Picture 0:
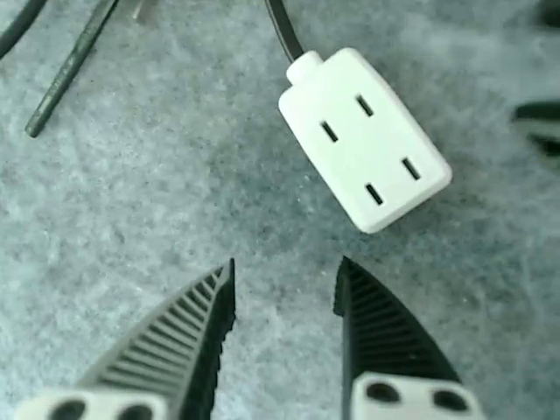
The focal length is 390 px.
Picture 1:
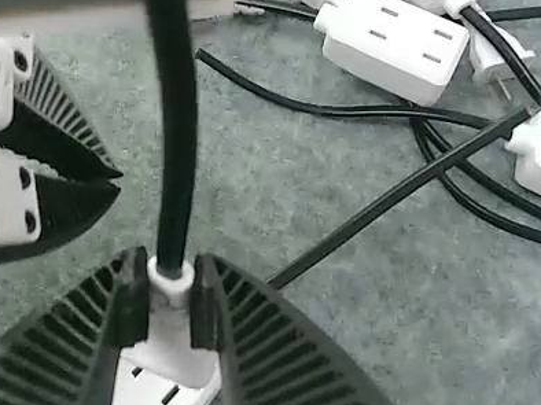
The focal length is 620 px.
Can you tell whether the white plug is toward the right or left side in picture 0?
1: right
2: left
1
